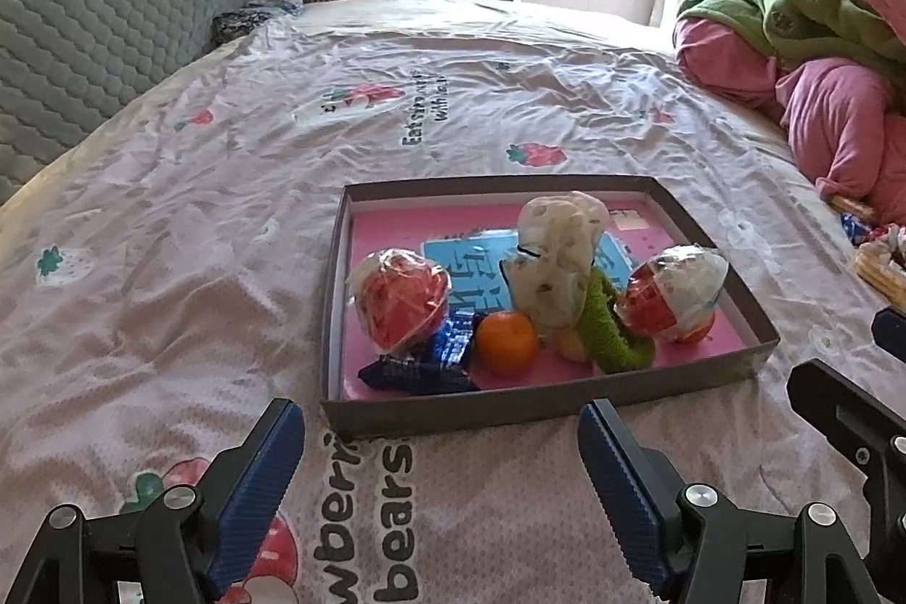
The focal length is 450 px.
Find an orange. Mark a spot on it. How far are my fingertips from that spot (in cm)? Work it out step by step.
Where the fingertips would meet: at (444, 404), depth ~ 13.1 cm
Orange: at (507, 344), depth ~ 25.7 cm
Forward = object depth - fingertip depth = 25.7 - 13.1 = 12.6 cm
Right of the fingertips ~ 3.6 cm
Down from the fingertips ~ -0.2 cm
Distance = sqrt(forward**2 + right**2 + down**2) = sqrt(12.6**2 + 3.6**2 + (-0.2)**2) = 13.1 cm
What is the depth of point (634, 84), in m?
0.71
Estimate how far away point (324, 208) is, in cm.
40.2
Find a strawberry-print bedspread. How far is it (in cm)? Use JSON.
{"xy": [123, 321], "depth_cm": 28.5}
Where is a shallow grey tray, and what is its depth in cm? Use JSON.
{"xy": [507, 406], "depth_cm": 23.6}
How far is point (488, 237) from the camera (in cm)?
37.7
